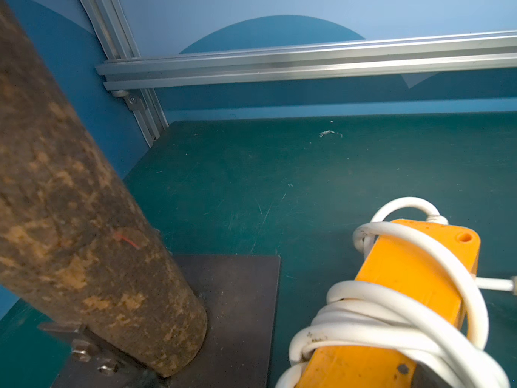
To point my fingers straight at the brown tree trunk, up or down in my image?
1) up 2) down
1
Does the brown tree trunk lie left or right of the jaws?
1) right 2) left
2
